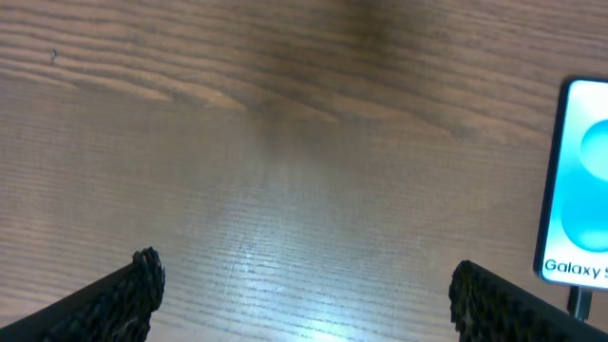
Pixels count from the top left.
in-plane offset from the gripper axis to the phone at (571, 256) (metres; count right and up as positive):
(0.208, -0.093)
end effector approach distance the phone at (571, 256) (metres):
0.115
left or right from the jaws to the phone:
right
